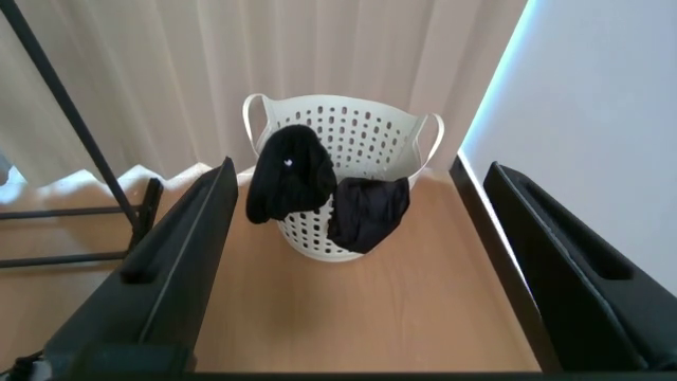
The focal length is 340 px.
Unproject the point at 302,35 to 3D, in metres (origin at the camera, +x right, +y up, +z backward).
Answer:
(-0.083, 0.370, -0.822)

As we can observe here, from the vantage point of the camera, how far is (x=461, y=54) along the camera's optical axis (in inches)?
36.00

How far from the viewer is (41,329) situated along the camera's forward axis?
79.0cm

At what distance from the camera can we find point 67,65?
2.687 feet

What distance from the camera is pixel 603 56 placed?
0.651 meters

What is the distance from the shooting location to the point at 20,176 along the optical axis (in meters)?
1.080

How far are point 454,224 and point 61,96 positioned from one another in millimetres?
1040

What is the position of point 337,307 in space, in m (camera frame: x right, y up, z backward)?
(0.003, -0.298, -0.879)

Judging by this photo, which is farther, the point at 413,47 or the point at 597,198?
the point at 413,47

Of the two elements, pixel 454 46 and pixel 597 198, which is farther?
pixel 454 46

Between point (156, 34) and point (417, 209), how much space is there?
2.881 feet

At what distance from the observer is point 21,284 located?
0.858 m

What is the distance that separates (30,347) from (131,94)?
0.623 meters

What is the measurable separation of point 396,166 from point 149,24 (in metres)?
0.708

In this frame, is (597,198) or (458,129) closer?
(597,198)

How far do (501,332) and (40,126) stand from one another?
4.388 feet

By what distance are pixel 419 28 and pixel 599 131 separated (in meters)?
0.451

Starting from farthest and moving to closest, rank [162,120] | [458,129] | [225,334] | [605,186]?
[458,129] > [162,120] > [225,334] > [605,186]

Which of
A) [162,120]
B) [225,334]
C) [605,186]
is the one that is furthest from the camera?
[162,120]

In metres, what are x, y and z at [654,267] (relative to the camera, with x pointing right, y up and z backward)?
(0.528, -0.128, -0.568)

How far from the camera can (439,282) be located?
953 mm

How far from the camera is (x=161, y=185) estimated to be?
1091 mm

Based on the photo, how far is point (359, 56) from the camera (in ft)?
2.890
